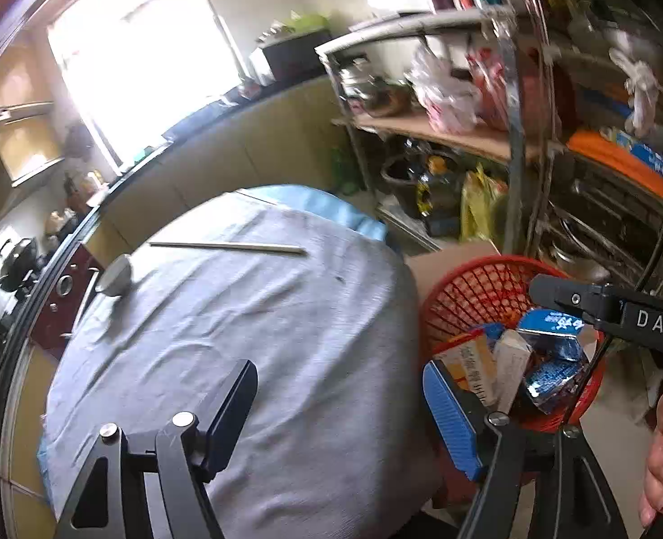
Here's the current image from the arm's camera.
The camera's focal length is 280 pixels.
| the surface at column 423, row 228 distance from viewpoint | 37.1 inches |
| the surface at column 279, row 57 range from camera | 48.2 inches |
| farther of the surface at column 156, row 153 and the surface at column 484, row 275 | the surface at column 156, row 153 |
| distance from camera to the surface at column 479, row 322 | 14.9 inches |
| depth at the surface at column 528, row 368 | 10.2 inches |
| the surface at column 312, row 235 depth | 14.8 inches |
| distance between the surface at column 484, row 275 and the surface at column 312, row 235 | 9.6 inches |
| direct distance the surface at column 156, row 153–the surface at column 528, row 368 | 66.2 inches |
